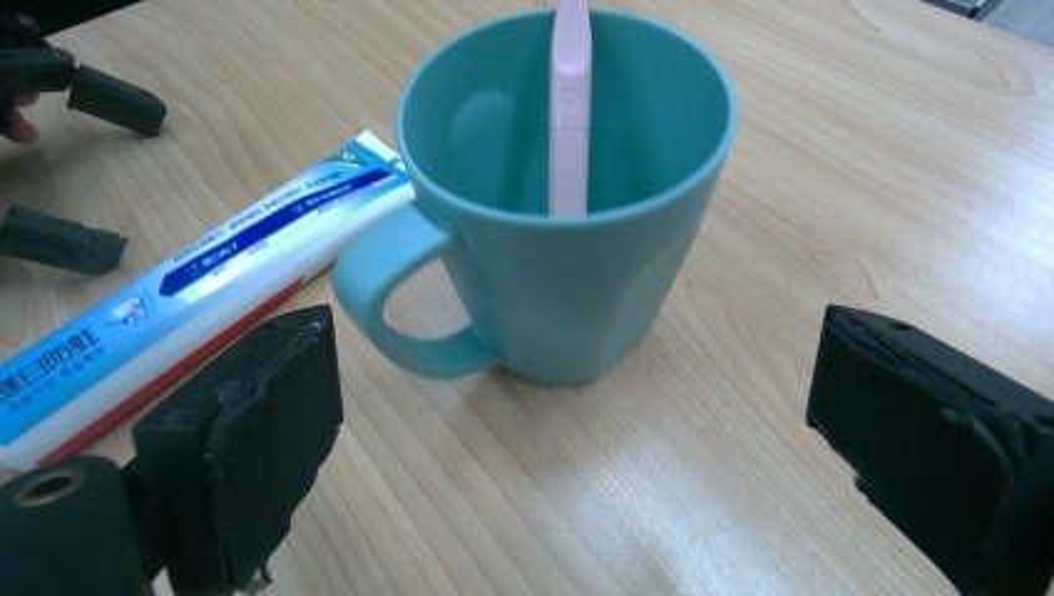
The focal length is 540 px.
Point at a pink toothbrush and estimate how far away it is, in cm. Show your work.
Pixel: (572, 36)
Opposite edges: (550, 108), (590, 108)
Size in the image = 590 - 550 = 40 px
Real size ≈ 1.2 cm
Depth = focal length × real size / size in the image = 540 × 1.2 / 40 = 16.2 cm
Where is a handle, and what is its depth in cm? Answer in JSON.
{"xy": [401, 242], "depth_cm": 12.7}
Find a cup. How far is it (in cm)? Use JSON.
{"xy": [560, 279], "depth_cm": 13.4}
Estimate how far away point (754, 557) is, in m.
0.167
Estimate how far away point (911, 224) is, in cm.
23.5
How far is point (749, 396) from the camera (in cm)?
19.6
